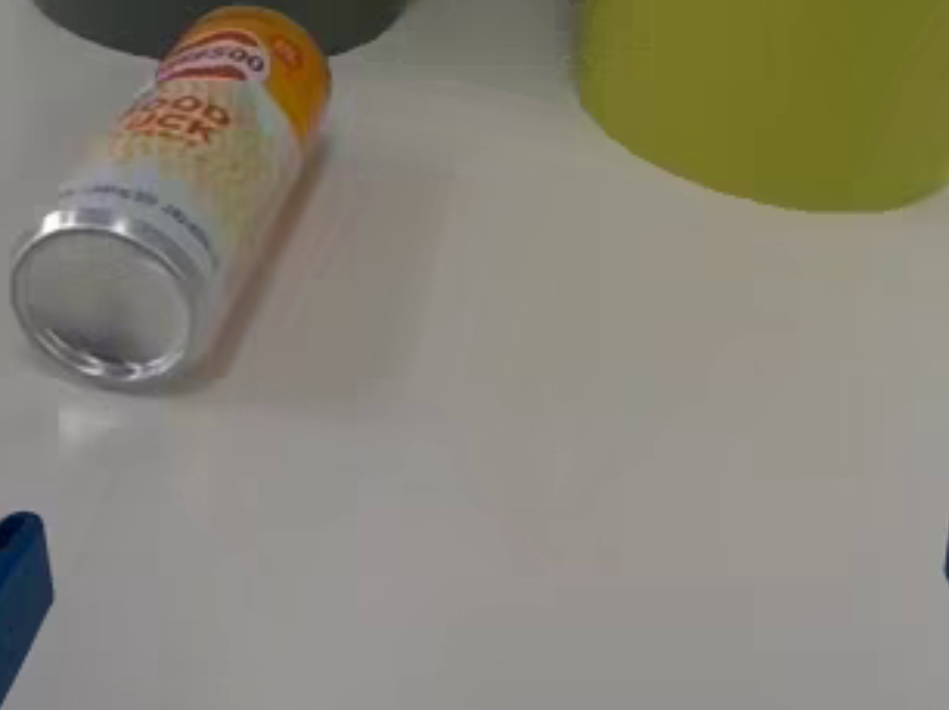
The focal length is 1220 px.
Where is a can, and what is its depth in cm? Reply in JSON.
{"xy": [162, 230], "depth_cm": 28.7}
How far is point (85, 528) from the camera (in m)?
0.269
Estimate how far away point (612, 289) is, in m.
0.377
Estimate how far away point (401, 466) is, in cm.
29.9
